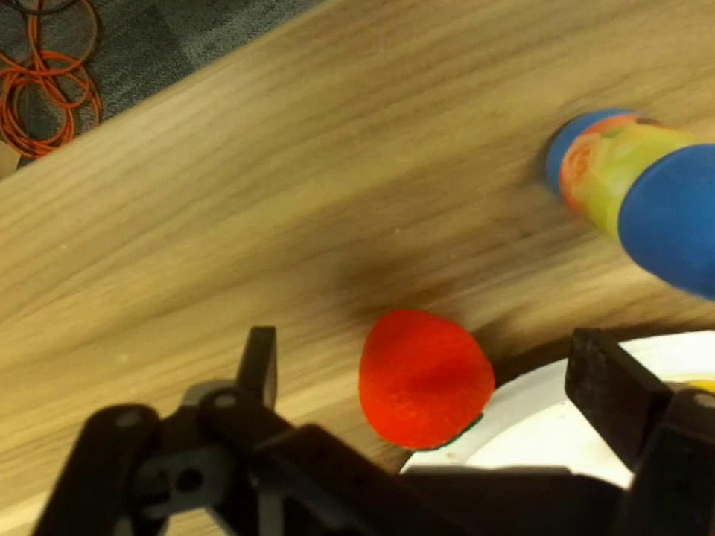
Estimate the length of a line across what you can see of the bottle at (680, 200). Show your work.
Physical size ≈ 3.1 cm
Endpoints: (657, 275), (700, 141)
Apparent size = √((700 − 657)² + (275 − 141)²) = 141 px
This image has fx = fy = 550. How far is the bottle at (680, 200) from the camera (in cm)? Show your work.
Depth = focal length × physical size ÷ apparent size = 550 × 3.1 ÷ 141 = 12.1 cm
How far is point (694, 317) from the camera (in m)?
0.198
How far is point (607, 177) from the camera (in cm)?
13.5
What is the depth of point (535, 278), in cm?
19.3
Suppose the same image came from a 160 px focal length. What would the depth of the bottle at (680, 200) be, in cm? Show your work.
Depth = focal length × physical size ÷ apparent size = 160 × 3.1 ÷ 141 = 3.5 cm
